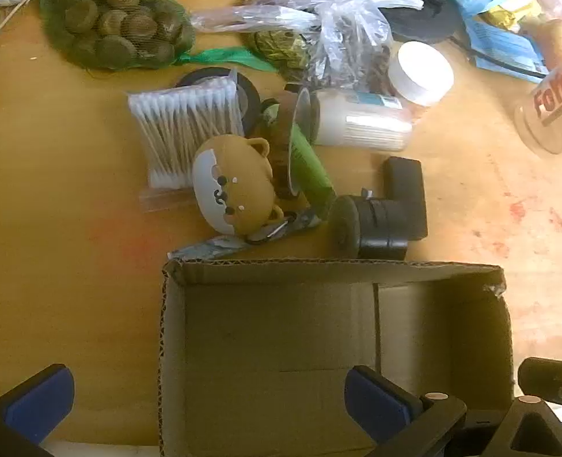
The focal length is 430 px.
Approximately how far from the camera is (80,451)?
10.16 inches

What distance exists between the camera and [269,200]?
0.952 ft

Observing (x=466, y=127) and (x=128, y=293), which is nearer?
(x=128, y=293)

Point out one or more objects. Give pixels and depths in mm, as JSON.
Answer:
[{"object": "toothpick jar", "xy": [363, 120], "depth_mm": 324}, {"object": "empty cardboard box", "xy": [335, 365], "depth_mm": 307}]

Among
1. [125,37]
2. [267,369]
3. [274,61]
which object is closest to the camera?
[267,369]

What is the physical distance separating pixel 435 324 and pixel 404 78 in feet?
0.666

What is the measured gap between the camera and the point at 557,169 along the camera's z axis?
0.422 meters

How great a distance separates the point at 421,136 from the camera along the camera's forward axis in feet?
1.278

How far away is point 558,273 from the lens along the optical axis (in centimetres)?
38.2

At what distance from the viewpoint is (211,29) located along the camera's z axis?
35.3 centimetres

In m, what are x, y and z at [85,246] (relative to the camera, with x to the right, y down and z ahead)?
(-0.149, 0.012, 0.304)

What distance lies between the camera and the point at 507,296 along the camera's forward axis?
1.185ft

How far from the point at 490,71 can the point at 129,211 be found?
1.400 feet

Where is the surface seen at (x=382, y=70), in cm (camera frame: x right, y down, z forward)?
(9.7, -14.6, 37.2)

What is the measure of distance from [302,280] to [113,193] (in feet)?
0.528

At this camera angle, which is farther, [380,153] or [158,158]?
[380,153]

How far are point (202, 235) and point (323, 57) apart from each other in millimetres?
187

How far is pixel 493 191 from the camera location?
39.0 cm
